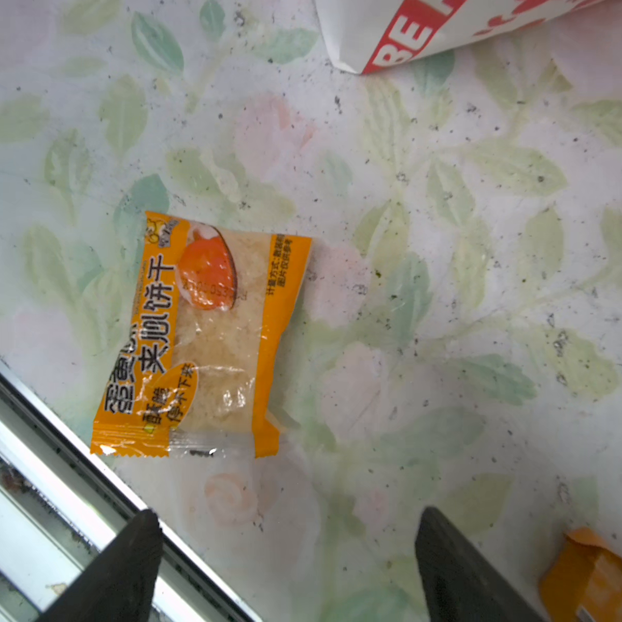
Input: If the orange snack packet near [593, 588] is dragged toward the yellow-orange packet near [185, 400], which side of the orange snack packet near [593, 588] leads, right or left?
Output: left
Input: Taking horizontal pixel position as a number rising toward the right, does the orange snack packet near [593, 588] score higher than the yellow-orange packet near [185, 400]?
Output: yes
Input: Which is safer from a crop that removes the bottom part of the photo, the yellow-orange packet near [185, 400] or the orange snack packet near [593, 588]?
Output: the yellow-orange packet
